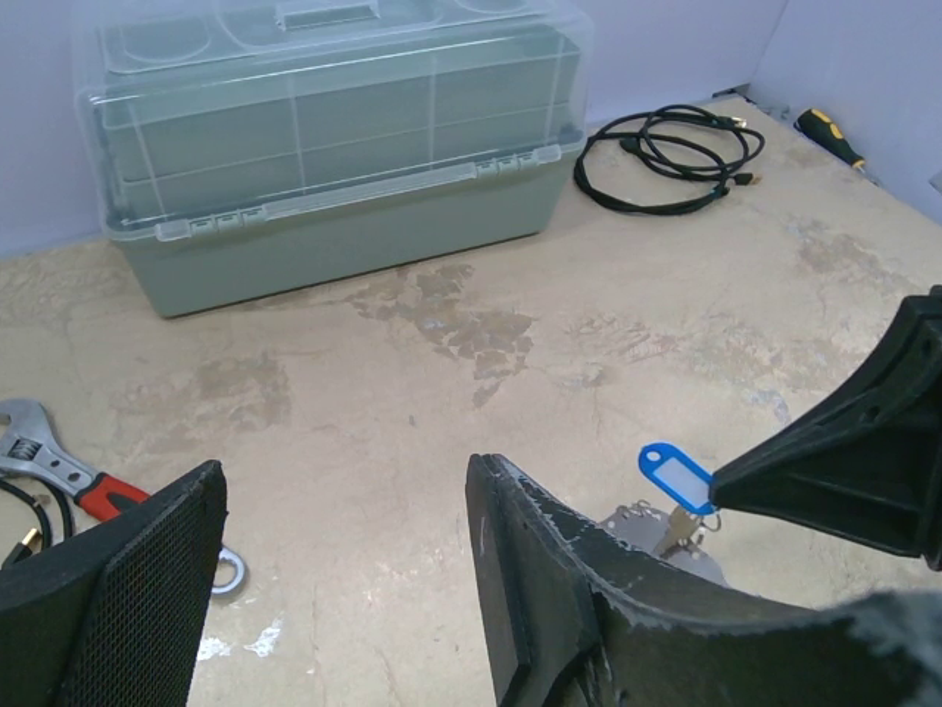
The side-to-side move that centers the gripper on the small silver blue-tagged key near x=667, y=467 is 5.8 in to the right.
